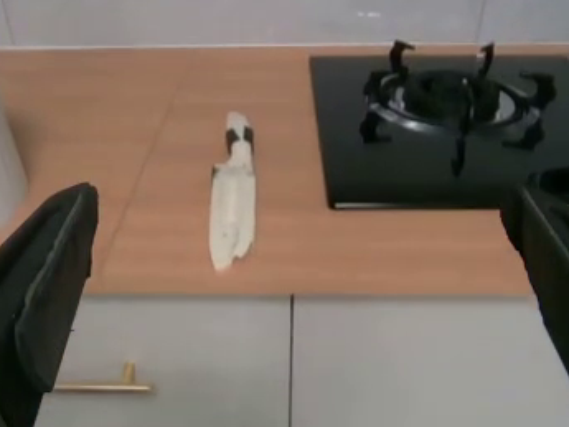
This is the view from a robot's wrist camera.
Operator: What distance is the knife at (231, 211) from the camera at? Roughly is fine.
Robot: ~19 inches
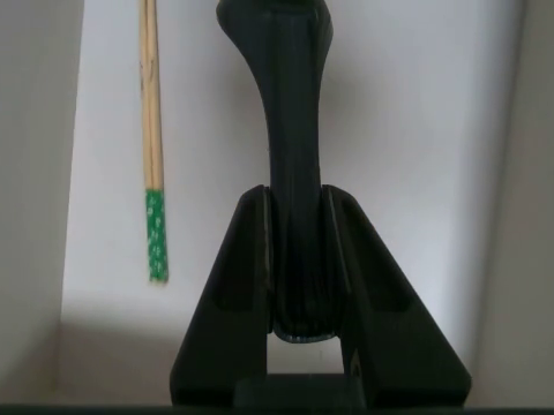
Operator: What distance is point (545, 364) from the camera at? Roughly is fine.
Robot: ~8 inches
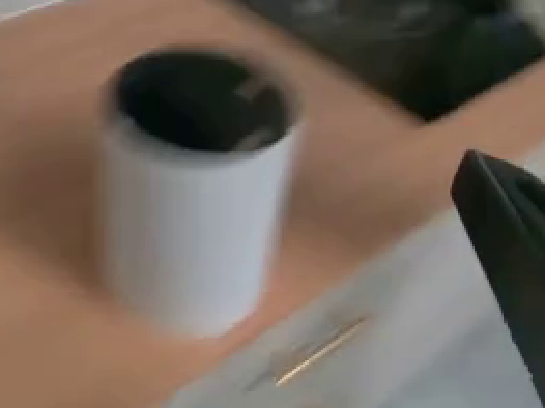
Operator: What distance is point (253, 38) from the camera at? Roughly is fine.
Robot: ~37 inches
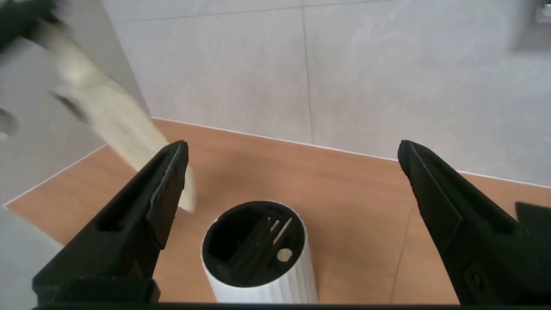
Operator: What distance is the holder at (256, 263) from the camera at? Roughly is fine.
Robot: ~15 inches
